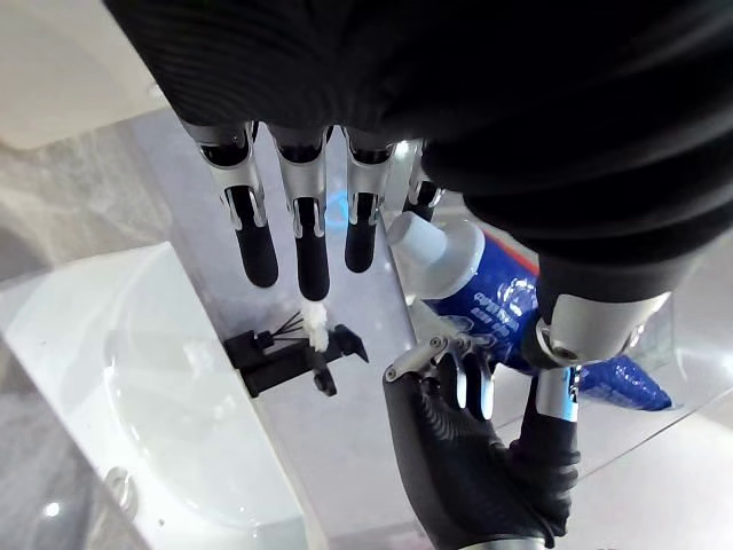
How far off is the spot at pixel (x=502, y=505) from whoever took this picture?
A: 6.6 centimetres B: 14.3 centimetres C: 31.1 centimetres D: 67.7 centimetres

B

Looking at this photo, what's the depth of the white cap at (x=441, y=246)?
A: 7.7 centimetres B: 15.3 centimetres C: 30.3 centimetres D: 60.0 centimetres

B

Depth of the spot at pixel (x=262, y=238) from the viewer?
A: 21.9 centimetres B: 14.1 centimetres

B

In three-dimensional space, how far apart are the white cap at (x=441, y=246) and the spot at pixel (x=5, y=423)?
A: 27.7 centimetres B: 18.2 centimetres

A

